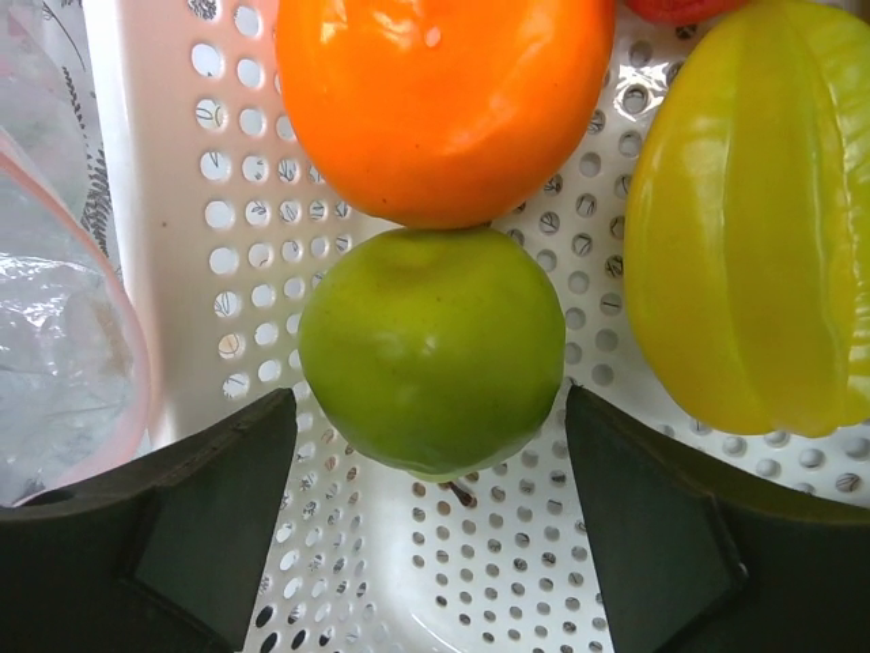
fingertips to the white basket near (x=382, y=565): 113 mm
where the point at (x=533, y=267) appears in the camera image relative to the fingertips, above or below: above
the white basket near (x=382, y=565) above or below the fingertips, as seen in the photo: below
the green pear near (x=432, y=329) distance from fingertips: 38 mm
